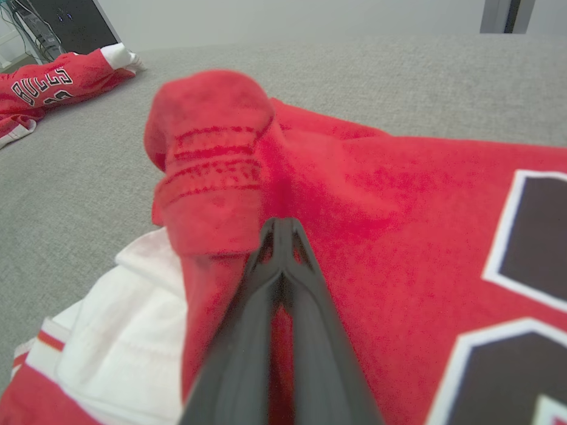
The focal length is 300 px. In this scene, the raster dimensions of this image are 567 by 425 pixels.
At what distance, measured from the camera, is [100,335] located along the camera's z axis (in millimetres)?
96

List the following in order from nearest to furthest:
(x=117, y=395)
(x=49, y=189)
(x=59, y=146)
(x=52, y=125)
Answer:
1. (x=117, y=395)
2. (x=49, y=189)
3. (x=59, y=146)
4. (x=52, y=125)

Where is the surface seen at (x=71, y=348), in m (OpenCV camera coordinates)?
(-0.070, 0.045, 0.096)

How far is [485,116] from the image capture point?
151 millimetres

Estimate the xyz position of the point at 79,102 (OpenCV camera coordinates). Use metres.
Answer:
(-0.226, -0.122, 0.322)

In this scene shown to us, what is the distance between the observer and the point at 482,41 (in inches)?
8.37

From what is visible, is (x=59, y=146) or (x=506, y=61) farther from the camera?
(x=59, y=146)

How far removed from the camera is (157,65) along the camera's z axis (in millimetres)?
353

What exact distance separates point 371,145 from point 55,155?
0.262 metres

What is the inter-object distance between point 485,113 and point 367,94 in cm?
6.9

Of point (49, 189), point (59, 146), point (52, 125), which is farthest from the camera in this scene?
point (52, 125)

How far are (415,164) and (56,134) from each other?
12.65 inches

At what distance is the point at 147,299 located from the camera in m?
0.102

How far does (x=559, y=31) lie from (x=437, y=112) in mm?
442

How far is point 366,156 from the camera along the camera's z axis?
0.384ft

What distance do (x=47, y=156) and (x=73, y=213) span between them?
108 millimetres

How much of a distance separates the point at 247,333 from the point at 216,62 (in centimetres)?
30.9

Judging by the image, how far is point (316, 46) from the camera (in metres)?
0.276

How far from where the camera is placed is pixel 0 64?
2267 millimetres

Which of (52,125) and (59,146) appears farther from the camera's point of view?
(52,125)

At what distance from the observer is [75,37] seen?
1.693m

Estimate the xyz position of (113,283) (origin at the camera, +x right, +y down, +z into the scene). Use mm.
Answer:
(-61, 25, 105)

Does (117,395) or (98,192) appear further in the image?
(98,192)
